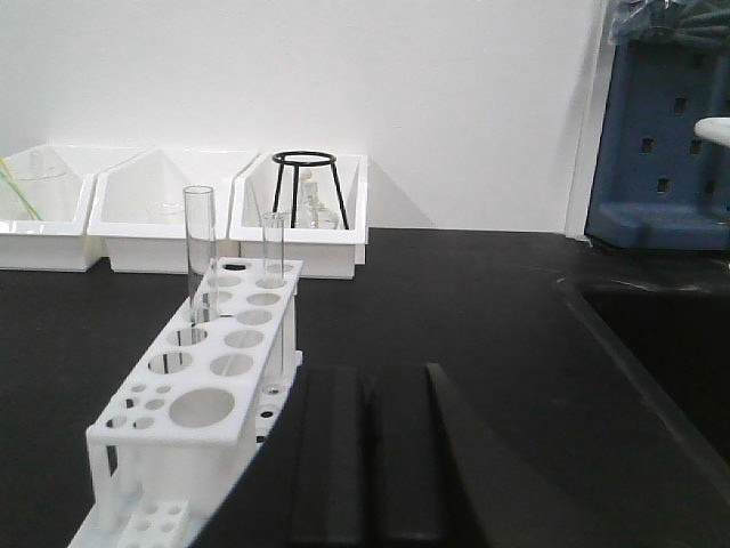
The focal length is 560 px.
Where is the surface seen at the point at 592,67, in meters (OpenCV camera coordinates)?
(0.319, -0.265, 0.801)

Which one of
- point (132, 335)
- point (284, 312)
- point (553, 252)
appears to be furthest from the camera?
point (553, 252)

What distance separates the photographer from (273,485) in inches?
3.00

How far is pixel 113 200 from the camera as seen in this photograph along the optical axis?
675mm

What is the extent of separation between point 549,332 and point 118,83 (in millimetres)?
669

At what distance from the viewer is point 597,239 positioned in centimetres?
83.8

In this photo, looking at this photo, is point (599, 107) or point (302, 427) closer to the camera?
point (302, 427)

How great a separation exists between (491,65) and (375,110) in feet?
0.568

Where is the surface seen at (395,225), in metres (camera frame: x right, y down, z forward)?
(0.047, -0.048, 0.884)

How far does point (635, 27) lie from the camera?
69.4cm

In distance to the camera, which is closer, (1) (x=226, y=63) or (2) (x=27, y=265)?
(2) (x=27, y=265)

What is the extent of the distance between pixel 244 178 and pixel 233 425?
44.9 cm

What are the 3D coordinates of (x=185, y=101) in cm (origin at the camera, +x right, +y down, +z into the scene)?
(-25.9, -22.4, 81.7)

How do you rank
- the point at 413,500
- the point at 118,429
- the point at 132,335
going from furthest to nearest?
the point at 132,335 > the point at 118,429 > the point at 413,500

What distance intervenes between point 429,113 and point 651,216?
34.5cm

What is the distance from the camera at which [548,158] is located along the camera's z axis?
84.8cm

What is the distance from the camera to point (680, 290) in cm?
68.7

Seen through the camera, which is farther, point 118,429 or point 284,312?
point 284,312

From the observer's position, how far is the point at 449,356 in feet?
1.706

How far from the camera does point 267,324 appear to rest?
1.171ft

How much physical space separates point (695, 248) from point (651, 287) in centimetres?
14.2

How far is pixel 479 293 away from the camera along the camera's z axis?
65.4 cm

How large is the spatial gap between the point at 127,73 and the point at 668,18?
0.713m
